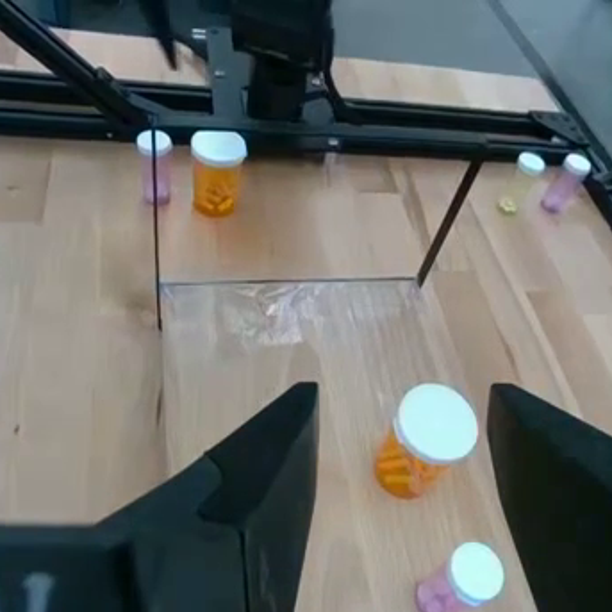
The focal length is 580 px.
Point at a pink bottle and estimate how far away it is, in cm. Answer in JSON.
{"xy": [464, 582], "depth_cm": 26.7}
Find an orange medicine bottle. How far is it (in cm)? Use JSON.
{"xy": [432, 434], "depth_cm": 30.5}
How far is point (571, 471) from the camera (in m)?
0.075
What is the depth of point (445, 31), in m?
2.828
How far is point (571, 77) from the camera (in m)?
2.824
